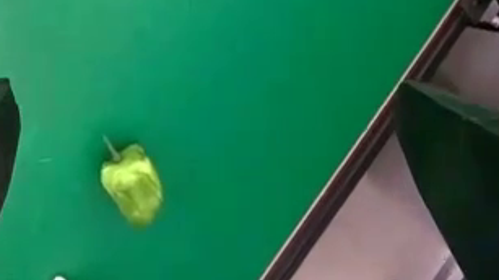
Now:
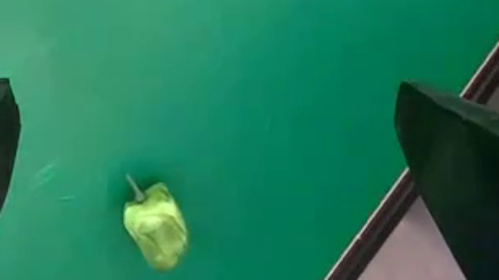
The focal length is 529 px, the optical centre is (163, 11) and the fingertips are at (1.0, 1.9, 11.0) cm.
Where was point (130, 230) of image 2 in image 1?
[108, 187]
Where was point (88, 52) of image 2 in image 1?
[62, 25]
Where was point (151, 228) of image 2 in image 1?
[128, 186]
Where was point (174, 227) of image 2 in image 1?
[149, 184]
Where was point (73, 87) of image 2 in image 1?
[49, 57]
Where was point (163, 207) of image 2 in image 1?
[138, 166]
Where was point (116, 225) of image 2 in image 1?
[93, 183]
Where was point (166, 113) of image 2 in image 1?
[139, 77]
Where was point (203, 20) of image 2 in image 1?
out of view
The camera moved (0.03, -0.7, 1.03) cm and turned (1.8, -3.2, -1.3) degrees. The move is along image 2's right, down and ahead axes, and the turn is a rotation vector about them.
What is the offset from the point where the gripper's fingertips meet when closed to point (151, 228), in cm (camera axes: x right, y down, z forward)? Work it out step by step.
Match in image 1: (128, 186)
Lens distortion: small
Without the rotation = (128, 186) rotated by (-1.8, 3.2, 1.3) degrees = (153, 204)
Shift in y = 204 − 228 = -24 px
Pixels from centre = 204 − 11 = 193 px
Depth = (focal length × move down − pixels from centre × move ahead) / shift = (529 × (-0.7) − 193 × 1.03) / (-24) = (-370.3 − 198.79) / (-24) = -569.09 / (-24) = 23.7 cm
Right of the camera = (x − centre x) × depth / focal length = (151 − 163) × 23.7 / 529 = -0.5 cm
Down from the camera = (y − centre y) × depth / focal length = (228 − 11) × 23.7 / 529 = 9.7 cm
Offset = (right, down, depth) − fingertips = (-0.5, 9.7, 23.7) − (1.0, 1.9, 11.0) = (-1.5, 7.8, 12.7) cm
Between the fingers? no
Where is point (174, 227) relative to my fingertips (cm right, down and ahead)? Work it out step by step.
Match in image 1: (149, 184)
Lens distortion: small
Without the rotation = (149, 184) rotated by (-1.8, 3.2, 1.3) degrees = (174, 203)
Shift in y = 203 − 227 = -24 px
Pixels from centre = 203 − 11 = 192 px
Depth = (focal length × move down − pixels from centre × move ahead) / shift = (529 × (-0.7) − 192 × 1.03) / (-24) = (-370.3 − 197.76) / (-24) = -568.06 / (-24) = 23.7 cm
Right of the camera = (x − centre x) × depth / focal length = (174 − 163) × 23.7 / 529 = 0.5 cm
Down from the camera = (y − centre y) × depth / focal length = (227 − 11) × 23.7 / 529 = 9.7 cm
Offset = (right, down, depth) − fingertips = (0.5, 9.7, 23.7) − (1.0, 1.9, 11.0) = (-0.5, 7.8, 12.7) cm
Between the fingers? no
